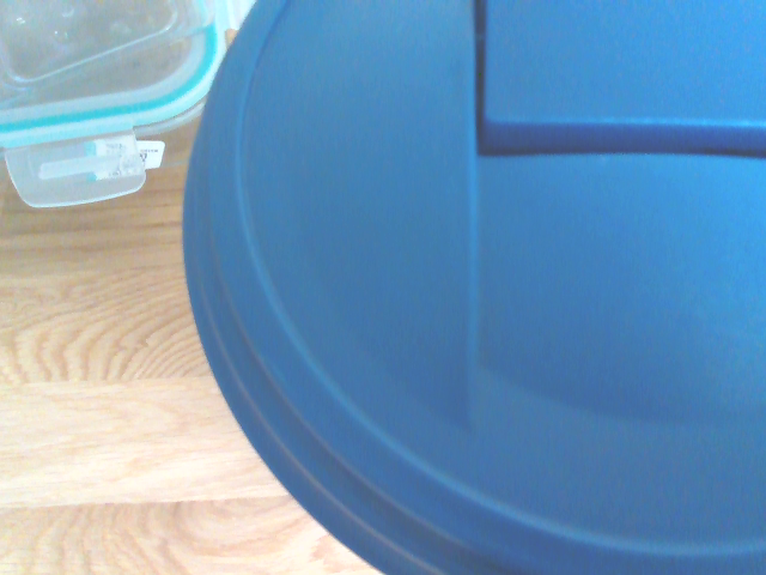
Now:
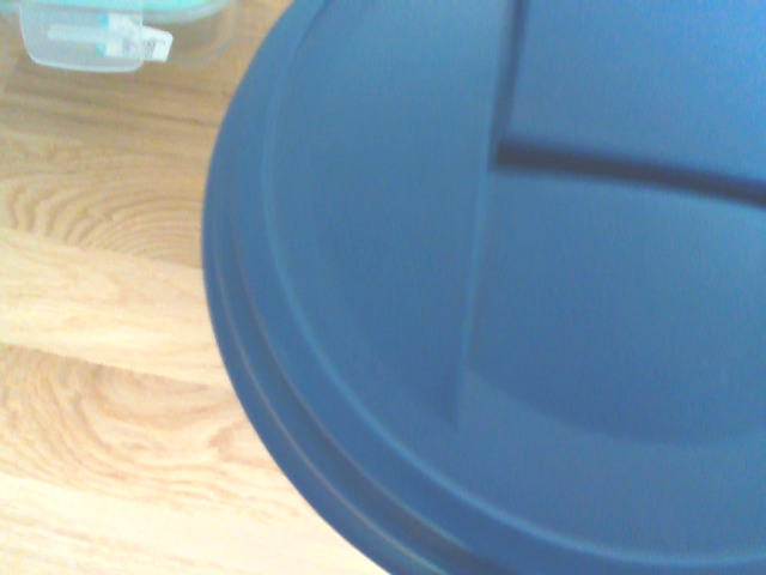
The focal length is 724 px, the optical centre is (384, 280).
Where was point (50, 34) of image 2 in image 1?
[41, 175]
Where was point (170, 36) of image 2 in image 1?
[162, 143]
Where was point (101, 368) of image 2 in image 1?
[179, 505]
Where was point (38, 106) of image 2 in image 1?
[38, 244]
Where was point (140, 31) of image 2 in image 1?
[132, 148]
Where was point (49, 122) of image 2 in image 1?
[54, 259]
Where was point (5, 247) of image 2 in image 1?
[44, 403]
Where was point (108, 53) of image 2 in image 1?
[101, 178]
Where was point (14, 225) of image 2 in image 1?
[48, 377]
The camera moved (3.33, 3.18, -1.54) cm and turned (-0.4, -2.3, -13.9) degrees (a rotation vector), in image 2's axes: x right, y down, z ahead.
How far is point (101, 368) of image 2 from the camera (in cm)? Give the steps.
Match in image 1: (179, 505)
Lens distortion: small
Corrected for the turn = (179, 505) rotated by (0.4, 2.3, 13.9) degrees = (164, 445)
Disparity in y = 445 - 368 = 77 px
Pixels from centre = 445 - 280 = 165 px
Depth = (focal length * move down - pixels from centre * move ahead) / disparity = (724 * 3.18 - 165 * (-1.54)) / 77 = (2302.32 - (-254.1)) / 77 = 2556.42 / 77 = 33.2 cm
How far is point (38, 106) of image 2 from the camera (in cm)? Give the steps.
Match in image 1: (38, 244)
Lens distortion: small
Corrected for the turn = (38, 244) rotated by (0.4, 2.3, 13.9) degrees = (91, 162)
Disparity in y = 162 - 106 = 56 px
Pixels from centre = 162 - 280 = -118 px
Depth = (focal length * move down - pixels from centre * move ahead) / disparity = (724 * 3.18 - (-118) * (-1.54)) / 56 = (2302.32 - 181.72) / 56 = 2120.6 / 56 = 37.9 cm
